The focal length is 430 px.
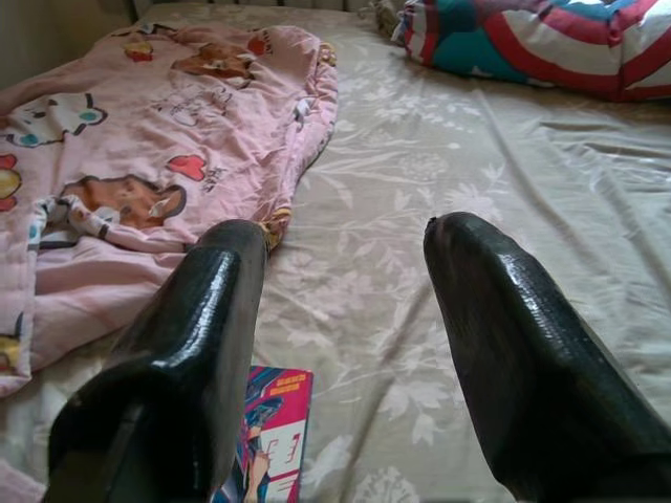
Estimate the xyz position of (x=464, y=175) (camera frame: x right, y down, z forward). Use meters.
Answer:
(0.229, -0.124, 0.716)

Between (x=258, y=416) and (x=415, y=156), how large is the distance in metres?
0.527

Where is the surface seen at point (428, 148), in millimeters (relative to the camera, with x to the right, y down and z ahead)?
(179, -184, 772)

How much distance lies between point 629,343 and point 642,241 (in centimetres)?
20.7

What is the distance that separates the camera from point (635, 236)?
2.025 ft

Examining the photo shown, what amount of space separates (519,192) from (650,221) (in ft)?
0.646

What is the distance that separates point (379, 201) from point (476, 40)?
20.68 inches

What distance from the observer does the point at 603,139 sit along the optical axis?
0.800 meters

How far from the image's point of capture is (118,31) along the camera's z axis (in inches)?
41.58

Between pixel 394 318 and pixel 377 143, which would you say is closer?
pixel 394 318

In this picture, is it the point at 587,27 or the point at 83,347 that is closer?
the point at 83,347

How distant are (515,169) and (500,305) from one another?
74.1 centimetres

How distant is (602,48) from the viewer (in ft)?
2.786

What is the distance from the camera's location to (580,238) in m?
0.610

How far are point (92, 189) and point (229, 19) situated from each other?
0.830 m

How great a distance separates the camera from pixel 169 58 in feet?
3.169

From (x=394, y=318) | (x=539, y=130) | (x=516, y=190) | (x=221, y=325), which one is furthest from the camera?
(x=539, y=130)

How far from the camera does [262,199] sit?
60.9 cm

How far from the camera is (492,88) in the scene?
3.077 ft

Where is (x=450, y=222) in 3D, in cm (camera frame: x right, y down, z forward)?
(2.6, -0.6, 9.1)

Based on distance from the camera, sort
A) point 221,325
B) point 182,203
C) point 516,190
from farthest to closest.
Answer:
point 516,190 > point 182,203 > point 221,325

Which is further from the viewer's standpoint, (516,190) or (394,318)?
(516,190)

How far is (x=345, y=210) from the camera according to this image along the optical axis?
2.107 ft
